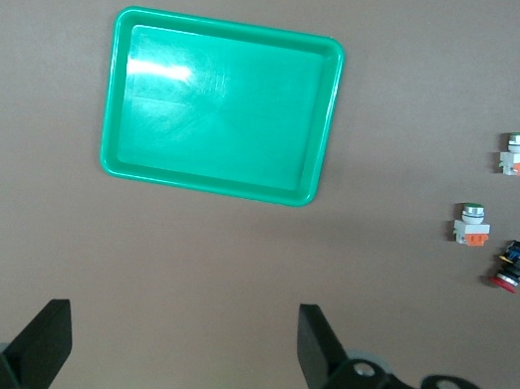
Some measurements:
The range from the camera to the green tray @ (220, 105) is 59.7 centimetres.
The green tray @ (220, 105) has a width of 33.5 centimetres.
